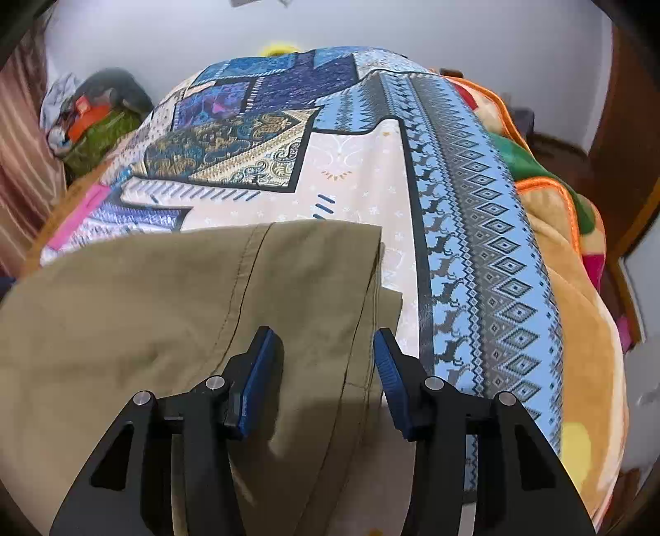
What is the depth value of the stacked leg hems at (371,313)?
4.6 inches
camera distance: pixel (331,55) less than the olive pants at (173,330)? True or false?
false
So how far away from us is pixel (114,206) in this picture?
6.6 inches
